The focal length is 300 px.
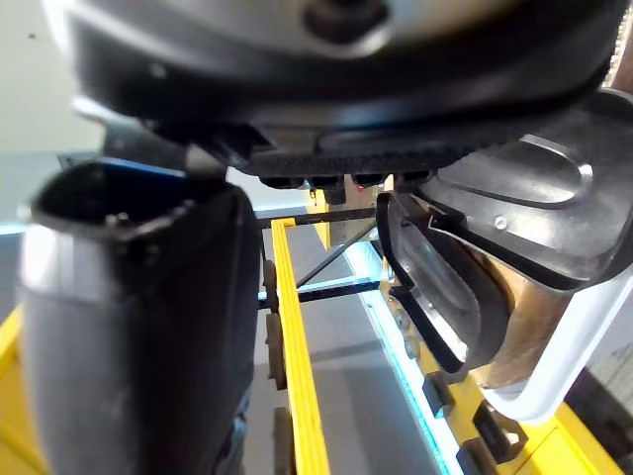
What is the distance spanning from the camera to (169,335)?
52 millimetres

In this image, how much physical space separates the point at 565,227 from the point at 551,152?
5.3cm

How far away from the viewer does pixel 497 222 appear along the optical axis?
0.255m

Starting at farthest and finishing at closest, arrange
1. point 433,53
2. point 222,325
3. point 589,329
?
point 589,329
point 222,325
point 433,53

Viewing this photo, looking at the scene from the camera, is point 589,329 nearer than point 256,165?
No

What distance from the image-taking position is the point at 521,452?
71.3 cm

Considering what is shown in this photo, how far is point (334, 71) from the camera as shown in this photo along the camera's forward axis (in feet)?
0.155

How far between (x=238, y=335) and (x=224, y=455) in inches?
1.24

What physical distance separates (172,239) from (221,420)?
47mm

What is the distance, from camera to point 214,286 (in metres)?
0.062

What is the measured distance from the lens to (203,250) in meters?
0.058

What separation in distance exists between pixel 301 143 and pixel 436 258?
331mm

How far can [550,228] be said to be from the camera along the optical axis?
0.214 m

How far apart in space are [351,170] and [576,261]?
20.1 cm

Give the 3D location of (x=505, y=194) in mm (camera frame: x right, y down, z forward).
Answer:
(151, -43, 247)

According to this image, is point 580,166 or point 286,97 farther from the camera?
point 580,166

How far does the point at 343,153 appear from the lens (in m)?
0.069

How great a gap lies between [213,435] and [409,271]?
1.288ft

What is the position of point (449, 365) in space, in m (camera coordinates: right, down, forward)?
(0.136, 0.131, 0.324)

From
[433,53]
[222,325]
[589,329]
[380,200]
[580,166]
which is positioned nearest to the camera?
[433,53]

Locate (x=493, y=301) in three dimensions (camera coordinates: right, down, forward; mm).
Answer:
(156, 52, 276)

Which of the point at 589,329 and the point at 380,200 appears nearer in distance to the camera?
the point at 589,329

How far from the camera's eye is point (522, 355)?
11.84 inches
